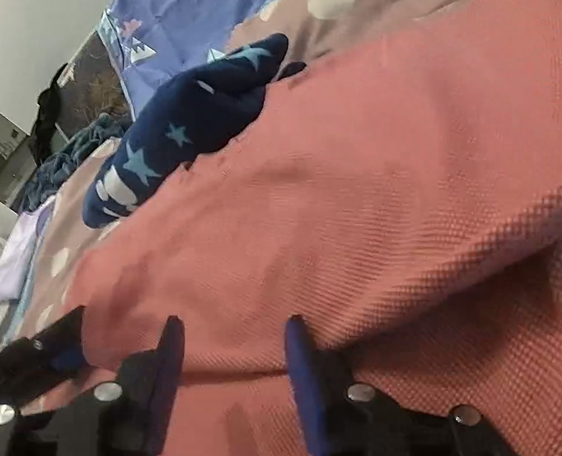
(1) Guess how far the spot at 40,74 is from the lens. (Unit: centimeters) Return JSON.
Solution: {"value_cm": 130.4}
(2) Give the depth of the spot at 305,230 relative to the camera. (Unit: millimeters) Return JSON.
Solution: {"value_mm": 145}
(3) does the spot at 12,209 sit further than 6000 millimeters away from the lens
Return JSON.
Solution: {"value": false}
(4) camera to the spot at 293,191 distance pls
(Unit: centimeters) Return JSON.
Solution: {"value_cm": 16.5}
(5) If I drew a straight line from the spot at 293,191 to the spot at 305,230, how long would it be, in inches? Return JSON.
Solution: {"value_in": 1.1}
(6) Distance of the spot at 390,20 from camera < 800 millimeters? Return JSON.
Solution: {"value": true}
